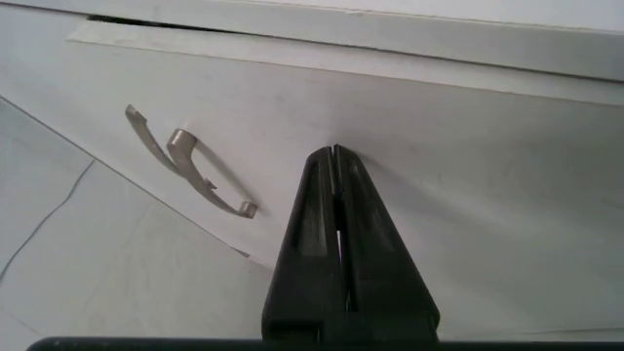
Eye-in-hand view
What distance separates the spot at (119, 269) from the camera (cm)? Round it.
106 cm

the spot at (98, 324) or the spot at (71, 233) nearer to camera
the spot at (98, 324)

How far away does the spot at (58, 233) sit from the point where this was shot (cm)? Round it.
120 cm

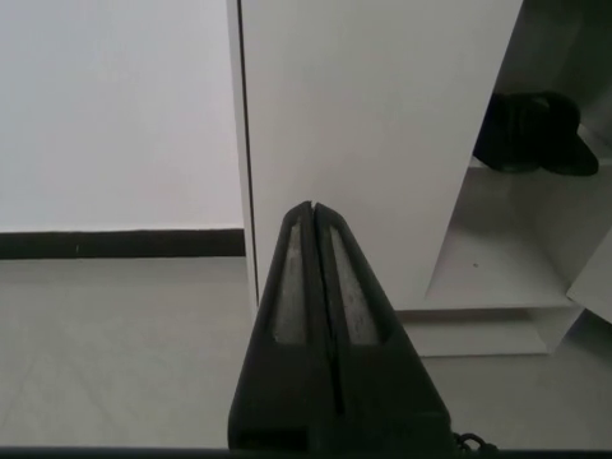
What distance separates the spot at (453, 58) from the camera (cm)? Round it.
43 cm

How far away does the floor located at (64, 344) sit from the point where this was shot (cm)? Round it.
77 cm

